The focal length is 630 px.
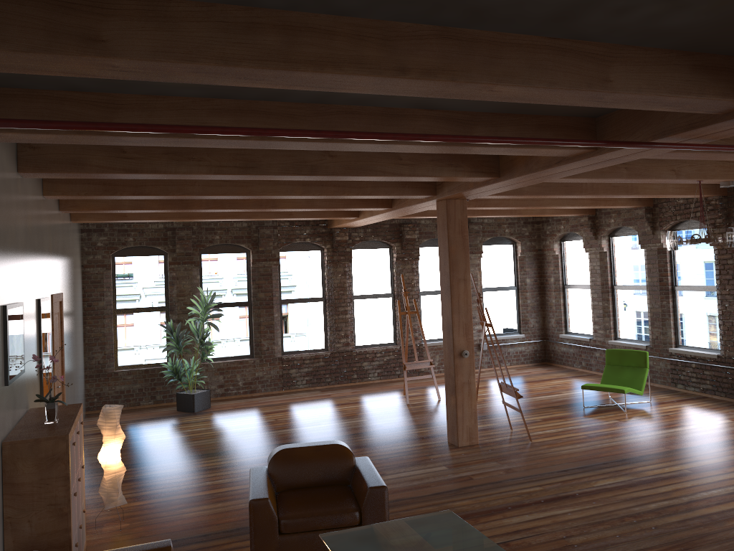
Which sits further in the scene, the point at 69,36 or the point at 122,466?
the point at 122,466

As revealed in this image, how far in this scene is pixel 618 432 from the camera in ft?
26.9

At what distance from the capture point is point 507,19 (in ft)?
9.90

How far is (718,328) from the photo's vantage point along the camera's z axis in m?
10.0

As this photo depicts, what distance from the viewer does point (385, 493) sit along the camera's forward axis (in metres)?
4.90

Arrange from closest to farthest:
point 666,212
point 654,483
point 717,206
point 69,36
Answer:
1. point 69,36
2. point 654,483
3. point 717,206
4. point 666,212

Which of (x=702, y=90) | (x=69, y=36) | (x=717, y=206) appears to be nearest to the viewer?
(x=69, y=36)

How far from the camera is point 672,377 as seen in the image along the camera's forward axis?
422 inches

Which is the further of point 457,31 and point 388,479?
point 388,479

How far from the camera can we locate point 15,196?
16.2 feet

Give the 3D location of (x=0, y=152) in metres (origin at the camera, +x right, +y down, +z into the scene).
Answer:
(-2.55, -0.65, 4.41)

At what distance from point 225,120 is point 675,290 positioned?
9.23 m

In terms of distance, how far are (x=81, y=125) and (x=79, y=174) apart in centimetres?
220

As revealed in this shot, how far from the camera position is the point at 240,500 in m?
6.33

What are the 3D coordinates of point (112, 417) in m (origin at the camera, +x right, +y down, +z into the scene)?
(-2.31, 1.55, 5.75)

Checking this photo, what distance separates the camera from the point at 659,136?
4561 millimetres

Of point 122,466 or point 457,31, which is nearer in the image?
point 457,31

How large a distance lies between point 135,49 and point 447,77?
141 centimetres

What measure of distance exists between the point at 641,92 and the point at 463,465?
4953 mm

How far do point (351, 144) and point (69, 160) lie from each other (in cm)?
240

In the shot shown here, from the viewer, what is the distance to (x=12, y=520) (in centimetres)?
416

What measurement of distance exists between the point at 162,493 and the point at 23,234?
10.2 ft

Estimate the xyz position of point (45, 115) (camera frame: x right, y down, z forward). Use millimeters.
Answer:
(-1914, -779, 3781)
